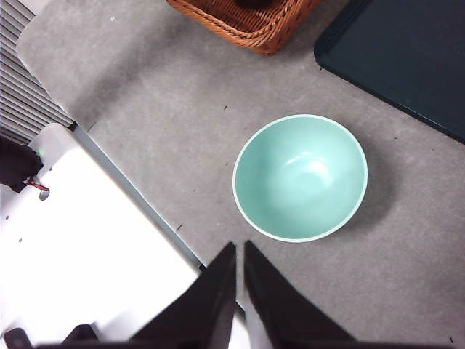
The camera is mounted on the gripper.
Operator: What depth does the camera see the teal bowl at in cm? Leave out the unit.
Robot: 34.6
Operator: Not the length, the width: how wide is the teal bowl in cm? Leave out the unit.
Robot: 11.5
